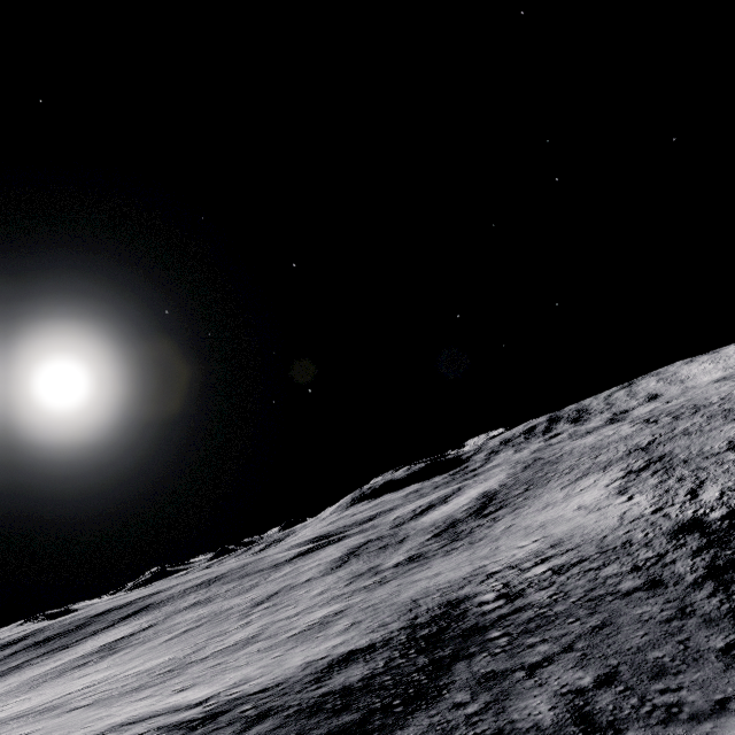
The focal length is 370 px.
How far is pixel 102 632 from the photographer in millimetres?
55250

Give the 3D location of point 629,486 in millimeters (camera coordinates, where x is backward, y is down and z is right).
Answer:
(-30922, 10001, 22080)

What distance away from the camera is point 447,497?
68062mm

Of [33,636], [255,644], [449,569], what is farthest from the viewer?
[33,636]

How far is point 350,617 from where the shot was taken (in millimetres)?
21734

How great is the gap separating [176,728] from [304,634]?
893 centimetres

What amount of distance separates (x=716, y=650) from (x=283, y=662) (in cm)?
1683

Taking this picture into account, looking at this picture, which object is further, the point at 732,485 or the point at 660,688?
the point at 732,485

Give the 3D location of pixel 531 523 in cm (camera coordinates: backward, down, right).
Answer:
(-3155, 1336, 1405)

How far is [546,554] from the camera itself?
22.1m

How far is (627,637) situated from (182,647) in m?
30.8

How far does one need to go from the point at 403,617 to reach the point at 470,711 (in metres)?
9.46

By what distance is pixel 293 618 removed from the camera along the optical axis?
25.7 meters

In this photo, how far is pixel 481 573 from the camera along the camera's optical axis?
22.5 meters

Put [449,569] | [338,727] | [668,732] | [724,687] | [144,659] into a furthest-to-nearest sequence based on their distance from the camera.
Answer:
[144,659], [449,569], [338,727], [724,687], [668,732]

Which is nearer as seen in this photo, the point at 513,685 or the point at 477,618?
the point at 513,685

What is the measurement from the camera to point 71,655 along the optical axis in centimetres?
4569

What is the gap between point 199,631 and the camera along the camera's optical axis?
3281 centimetres

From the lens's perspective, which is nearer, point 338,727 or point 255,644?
point 338,727

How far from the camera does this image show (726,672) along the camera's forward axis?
9.28 m

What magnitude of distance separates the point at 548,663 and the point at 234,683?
44.4 ft

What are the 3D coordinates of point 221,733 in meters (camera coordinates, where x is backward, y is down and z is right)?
(-12.21, 12.15, -4.87)

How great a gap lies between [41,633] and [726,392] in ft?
415
